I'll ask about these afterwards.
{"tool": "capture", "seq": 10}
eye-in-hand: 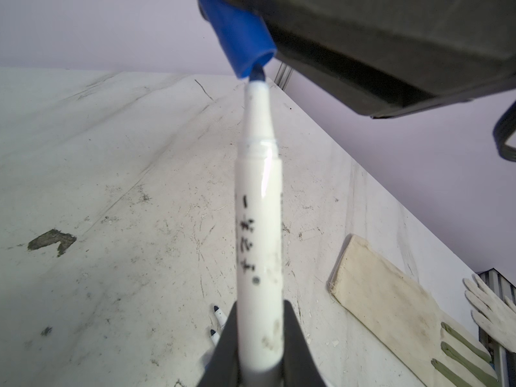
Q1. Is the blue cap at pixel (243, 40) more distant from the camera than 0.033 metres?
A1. Yep.

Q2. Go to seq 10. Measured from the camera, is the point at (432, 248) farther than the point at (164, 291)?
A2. Yep.

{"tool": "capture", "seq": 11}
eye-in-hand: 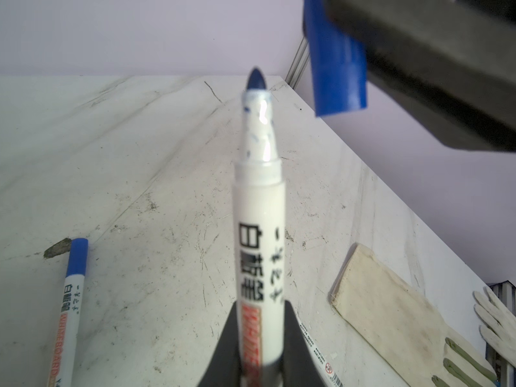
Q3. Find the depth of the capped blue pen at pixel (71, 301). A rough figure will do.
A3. From the viewpoint of this photo, the capped blue pen at pixel (71, 301) is 0.19 metres away.

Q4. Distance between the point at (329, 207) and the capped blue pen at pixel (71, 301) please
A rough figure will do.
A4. Measured in 3D, the distance from the point at (329, 207) to the capped blue pen at pixel (71, 301) is 0.36 metres.

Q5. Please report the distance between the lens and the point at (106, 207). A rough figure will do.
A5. The image puts the point at (106, 207) at a depth of 0.26 metres.

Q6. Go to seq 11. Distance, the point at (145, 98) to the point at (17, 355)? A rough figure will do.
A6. The distance separating the point at (145, 98) and the point at (17, 355) is roughly 0.34 metres.

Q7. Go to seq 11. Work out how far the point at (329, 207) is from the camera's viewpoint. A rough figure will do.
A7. Seen from the camera, the point at (329, 207) lies at a depth of 0.40 metres.

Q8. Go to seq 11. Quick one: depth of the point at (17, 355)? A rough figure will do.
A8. The z-distance from the camera to the point at (17, 355) is 0.17 metres.

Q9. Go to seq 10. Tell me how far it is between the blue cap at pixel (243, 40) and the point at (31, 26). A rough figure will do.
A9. The blue cap at pixel (243, 40) and the point at (31, 26) are 0.41 metres apart.

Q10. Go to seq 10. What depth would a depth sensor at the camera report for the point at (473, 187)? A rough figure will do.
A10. From where the picture was taken, the point at (473, 187) is about 0.47 metres away.

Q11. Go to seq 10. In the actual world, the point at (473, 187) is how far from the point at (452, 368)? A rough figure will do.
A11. The point at (473, 187) and the point at (452, 368) sit about 0.37 metres from each other.

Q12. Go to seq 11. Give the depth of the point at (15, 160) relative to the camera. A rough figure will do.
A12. From the look of it, the point at (15, 160) is 0.25 metres from the camera.

